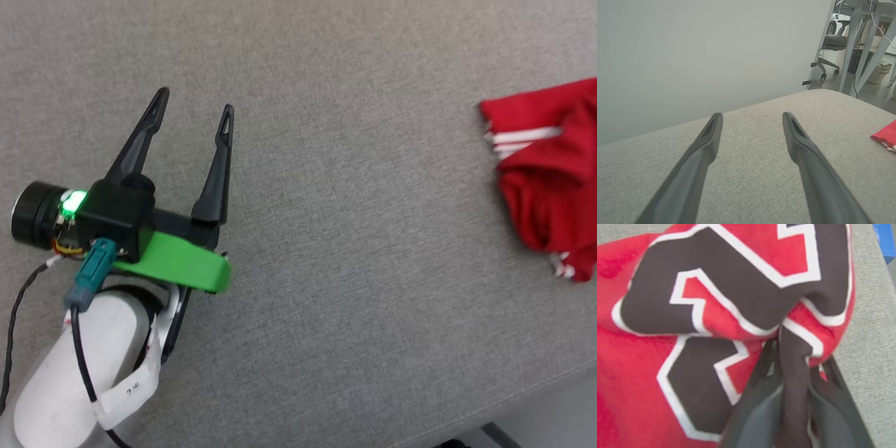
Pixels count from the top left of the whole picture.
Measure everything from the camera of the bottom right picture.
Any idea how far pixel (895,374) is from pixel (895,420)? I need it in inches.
I'd say 1.3 in.

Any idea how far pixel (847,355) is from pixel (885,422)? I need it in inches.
I'd say 2.1 in.

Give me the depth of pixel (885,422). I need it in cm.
20.9 cm from the camera.

